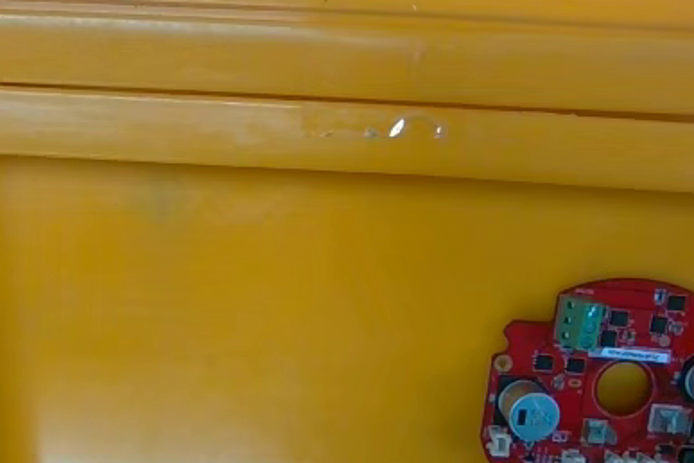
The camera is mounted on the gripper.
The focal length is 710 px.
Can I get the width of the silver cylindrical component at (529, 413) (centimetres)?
2.0 centimetres
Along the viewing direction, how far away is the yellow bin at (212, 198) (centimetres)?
22.9 centimetres
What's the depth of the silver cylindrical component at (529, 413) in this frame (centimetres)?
22.7 centimetres
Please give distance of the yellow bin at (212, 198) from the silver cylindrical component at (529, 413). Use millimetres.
124 millimetres
